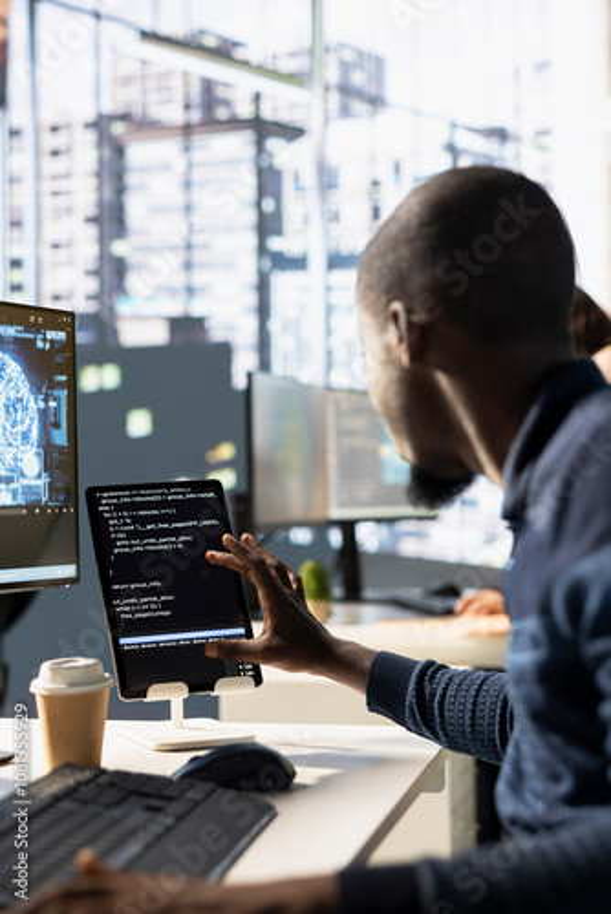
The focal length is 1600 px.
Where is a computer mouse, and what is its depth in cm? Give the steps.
Location: (242, 768)
Opposite edges: (174, 772), (293, 770)
Size in pixels = sqrt((293 - 174)^2 + (772 - 770)^2) = 119 px
Actual size ≈ 11.4 cm
Depth = focal length * actual size / size in pixels = 1600 * 11.4 / 119 = 153.3 cm
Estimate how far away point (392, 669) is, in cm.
169.0
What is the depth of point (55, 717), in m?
1.600
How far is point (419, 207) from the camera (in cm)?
139.0
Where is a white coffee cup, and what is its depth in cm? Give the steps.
Location: (72, 710)
Opposite edges: (72, 657), (74, 763)
Size in pixels = sqrt((74 - 72)^2 + (763 - 657)^2) = 106 px
Actual size ≈ 10.6 cm
Depth = focal length * actual size / size in pixels = 1600 * 10.6 / 106 = 160.0 cm
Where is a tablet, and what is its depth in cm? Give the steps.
Location: (167, 585)
Opposite edges: (147, 485), (189, 691)
Size in pixels = sqrt((189 - 147)^2 + (691 - 485)^2) = 210 px
Actual size ≈ 22.9 cm
Depth = focal length * actual size / size in pixels = 1600 * 22.9 / 210 = 174.5 cm
